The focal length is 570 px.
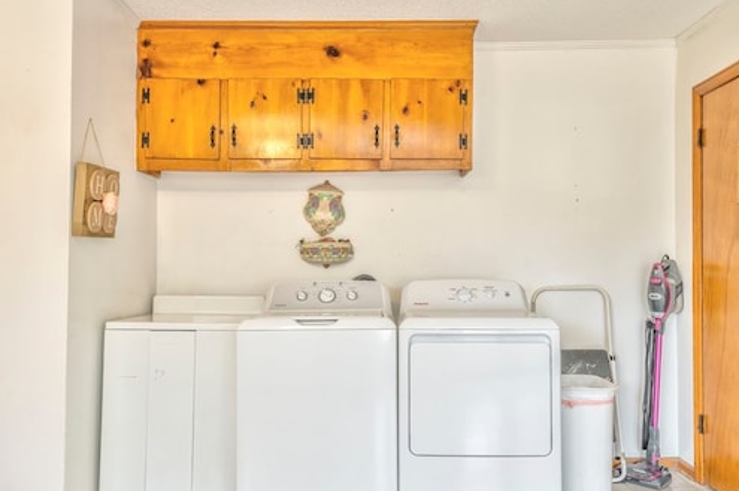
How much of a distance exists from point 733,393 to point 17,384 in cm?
318

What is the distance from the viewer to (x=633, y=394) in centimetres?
320

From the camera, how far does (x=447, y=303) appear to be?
2919 millimetres

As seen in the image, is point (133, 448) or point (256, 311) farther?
point (256, 311)

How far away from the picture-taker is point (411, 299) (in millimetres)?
2951

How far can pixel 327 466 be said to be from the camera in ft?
7.66

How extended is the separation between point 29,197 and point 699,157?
3228 mm

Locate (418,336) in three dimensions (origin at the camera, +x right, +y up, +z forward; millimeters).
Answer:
(207, -381, 2358)

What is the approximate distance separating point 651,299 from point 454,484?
153cm

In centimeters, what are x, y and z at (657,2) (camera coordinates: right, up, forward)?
(142, 120, 274)

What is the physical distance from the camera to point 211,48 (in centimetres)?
307

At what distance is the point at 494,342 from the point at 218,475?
1381 millimetres

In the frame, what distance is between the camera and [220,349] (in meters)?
2.60

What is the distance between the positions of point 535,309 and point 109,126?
7.97 feet

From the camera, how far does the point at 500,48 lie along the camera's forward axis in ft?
10.8

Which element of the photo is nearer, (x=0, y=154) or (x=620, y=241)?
(x=0, y=154)

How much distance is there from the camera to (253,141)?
10.0 feet

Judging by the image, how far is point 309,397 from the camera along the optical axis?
2340mm

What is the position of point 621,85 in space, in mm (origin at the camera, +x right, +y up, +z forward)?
(1473, 932, 3258)

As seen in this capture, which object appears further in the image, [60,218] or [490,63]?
[490,63]

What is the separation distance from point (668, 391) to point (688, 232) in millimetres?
918
